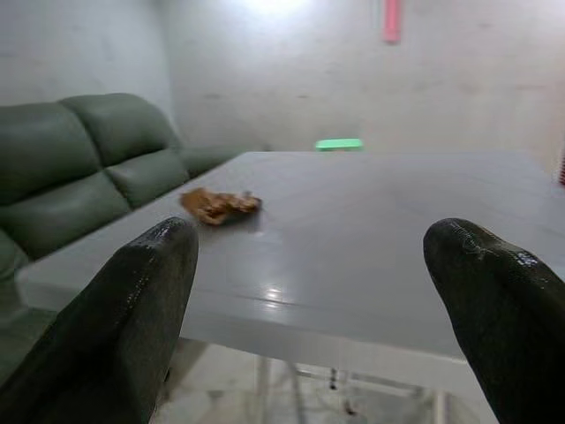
- front-most of the spot at pixel (229, 208), the spot at pixel (334, 308): The spot at pixel (334, 308)
- the spot at pixel (166, 277) distance from viewpoint: 0.08 meters
- range to the spot at pixel (414, 360): 0.32 meters
- the spot at pixel (310, 186) z-depth: 0.85 meters
- straight-line distance the spot at pixel (259, 176) to the spot at pixel (229, 208): 0.32 meters
- camera-to-spot at pixel (446, 281) distance: 0.09 meters
